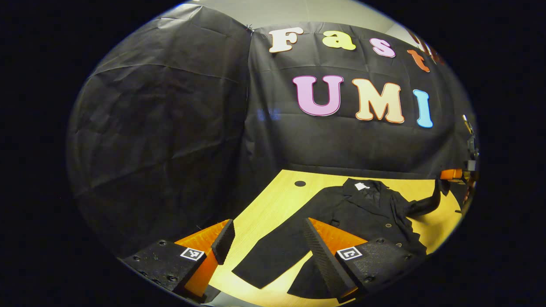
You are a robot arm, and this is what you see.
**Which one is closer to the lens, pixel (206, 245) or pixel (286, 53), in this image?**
pixel (206, 245)

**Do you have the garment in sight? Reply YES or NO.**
YES.

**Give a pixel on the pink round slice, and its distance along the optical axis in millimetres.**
No pink round slice in view.

